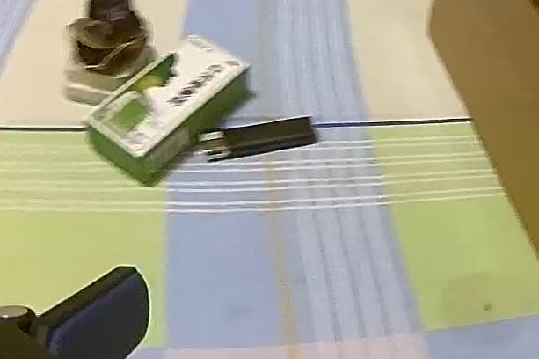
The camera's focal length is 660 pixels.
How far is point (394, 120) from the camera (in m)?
0.49
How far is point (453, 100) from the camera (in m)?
0.51
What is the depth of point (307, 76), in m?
0.51
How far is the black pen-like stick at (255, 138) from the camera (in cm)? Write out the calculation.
True span ~ 8.2 cm
Endpoints: (198, 148), (314, 129)
Span in the image = sqrt((314 - 198)**2 + (148 - 129)**2) = 118 px
Depth = focal length * true span / span in the image = 660 * 8.2 / 118 = 45.9 cm
